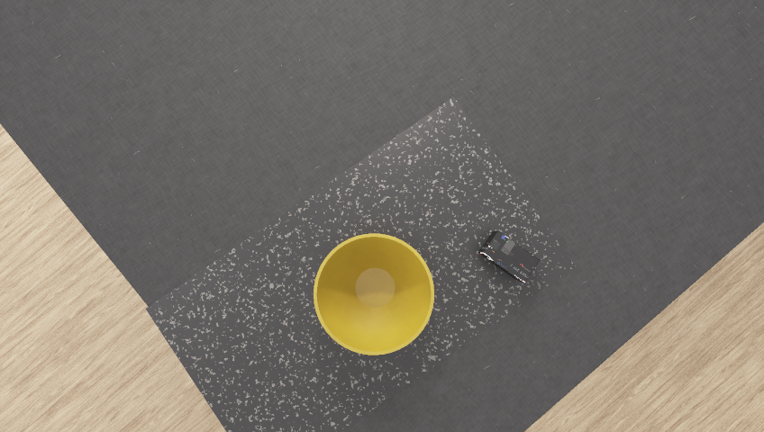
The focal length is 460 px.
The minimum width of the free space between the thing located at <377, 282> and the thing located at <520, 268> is 0.094 metres.
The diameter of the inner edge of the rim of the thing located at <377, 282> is 0.158 metres.
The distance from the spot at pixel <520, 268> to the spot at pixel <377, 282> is 0.215 metres.
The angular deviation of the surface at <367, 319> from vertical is 42°.
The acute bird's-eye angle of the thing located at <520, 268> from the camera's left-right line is 35°.
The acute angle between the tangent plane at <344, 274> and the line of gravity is 40°.
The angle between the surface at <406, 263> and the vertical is 33°.
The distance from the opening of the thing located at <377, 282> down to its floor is 0.081 metres.
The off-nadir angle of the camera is 3°.
